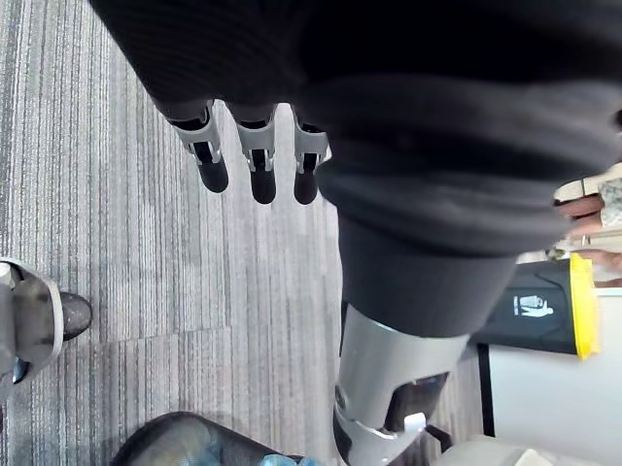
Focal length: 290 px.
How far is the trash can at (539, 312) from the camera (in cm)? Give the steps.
Physical span ≈ 34.7 cm
Endpoints: (535, 349), (547, 261)
Span in the image = √((547 − 535)² + (349 − 261)²) = 89 px
Depth = focal length × physical span ÷ span in the image = 290 × 34.7 ÷ 89 = 113.1 cm
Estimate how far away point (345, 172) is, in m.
0.06
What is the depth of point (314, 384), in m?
0.65
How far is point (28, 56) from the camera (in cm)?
37.7
